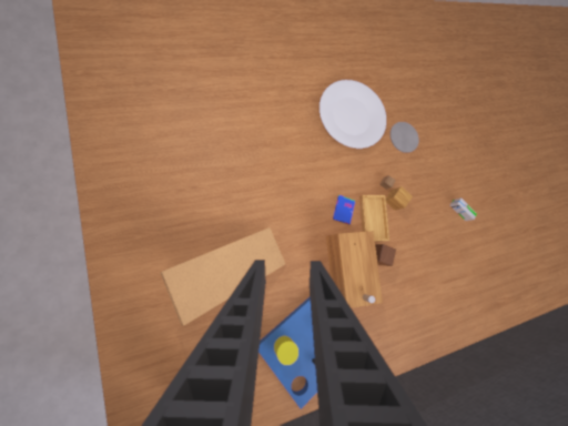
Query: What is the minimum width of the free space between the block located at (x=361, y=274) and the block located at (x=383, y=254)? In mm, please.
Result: 13 millimetres
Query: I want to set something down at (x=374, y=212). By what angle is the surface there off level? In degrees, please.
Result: 0°
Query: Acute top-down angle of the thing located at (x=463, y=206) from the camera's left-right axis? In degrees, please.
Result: 41°
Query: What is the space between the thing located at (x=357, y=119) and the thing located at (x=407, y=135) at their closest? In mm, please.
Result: 29 millimetres
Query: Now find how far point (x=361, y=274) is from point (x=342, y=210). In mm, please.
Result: 163 millimetres
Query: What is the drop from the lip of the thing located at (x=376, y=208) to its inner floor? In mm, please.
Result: 10 millimetres
